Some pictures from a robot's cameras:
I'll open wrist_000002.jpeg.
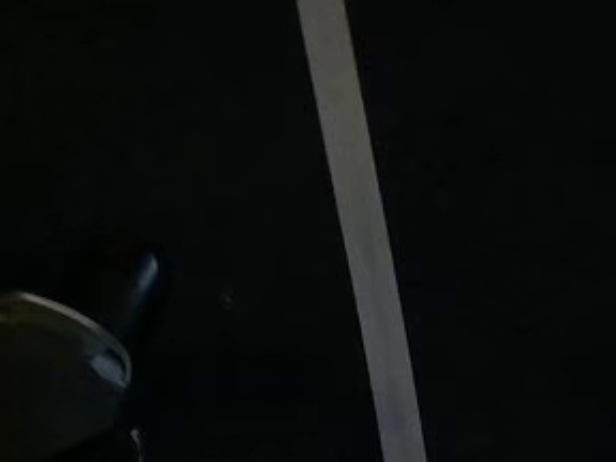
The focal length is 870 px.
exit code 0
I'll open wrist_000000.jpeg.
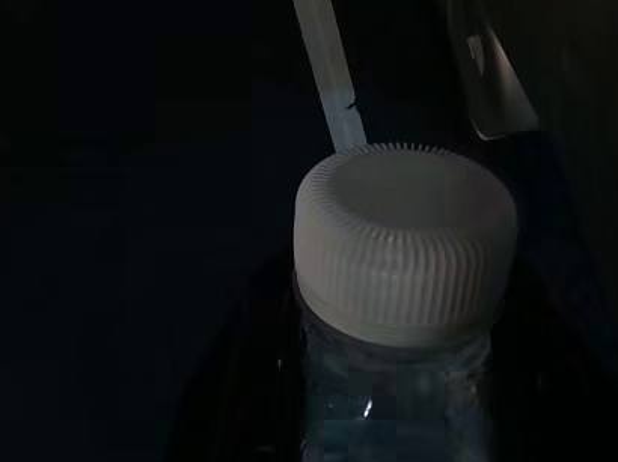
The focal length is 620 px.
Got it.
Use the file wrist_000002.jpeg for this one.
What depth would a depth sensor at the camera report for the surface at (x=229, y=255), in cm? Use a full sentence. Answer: By my estimate, the surface at (x=229, y=255) is 59.9 centimetres from the camera.
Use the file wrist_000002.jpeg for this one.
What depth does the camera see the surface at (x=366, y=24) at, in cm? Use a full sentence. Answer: The depth of the surface at (x=366, y=24) is 60.3 centimetres.
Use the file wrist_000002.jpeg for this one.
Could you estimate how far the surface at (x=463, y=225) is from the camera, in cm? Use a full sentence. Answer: The surface at (x=463, y=225) is at a depth of 61.3 centimetres.
